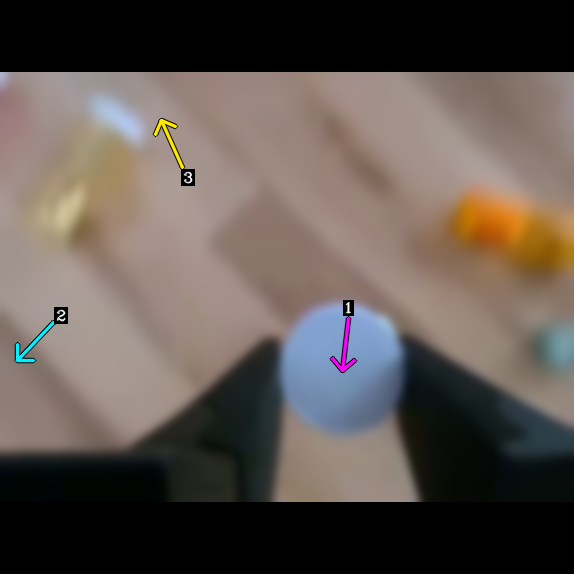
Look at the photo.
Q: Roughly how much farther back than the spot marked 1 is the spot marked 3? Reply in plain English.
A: 12.6cm.
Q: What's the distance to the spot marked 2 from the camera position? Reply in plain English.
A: About 20.9cm from the camera.
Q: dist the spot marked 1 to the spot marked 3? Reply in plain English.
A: The distance is about 17.5cm.
